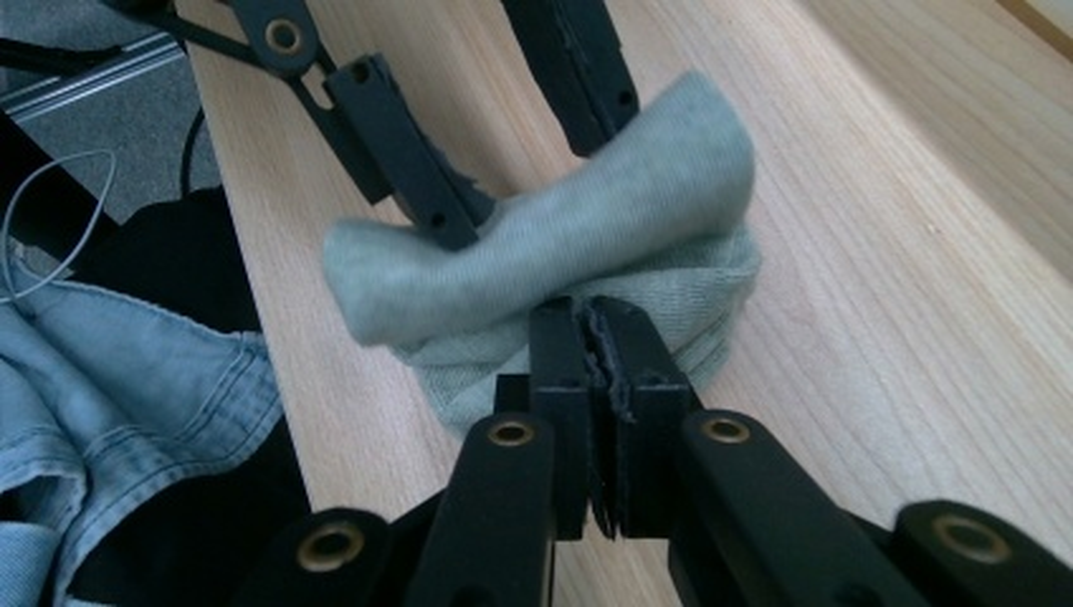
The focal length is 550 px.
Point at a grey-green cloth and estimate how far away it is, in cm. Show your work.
Location: (631, 233)
Opposite edges: (398, 356), (745, 208)
Size in pixels = √((745 - 398)² + (356 - 208)²) = 377 px
Actual size ≈ 6.8 cm
Distance from the camera = focal length · actual size / size in pixels = 550 · 6.8 / 377 = 9.9 cm
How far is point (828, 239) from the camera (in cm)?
13.5
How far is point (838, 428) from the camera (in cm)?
11.9
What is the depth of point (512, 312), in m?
0.09
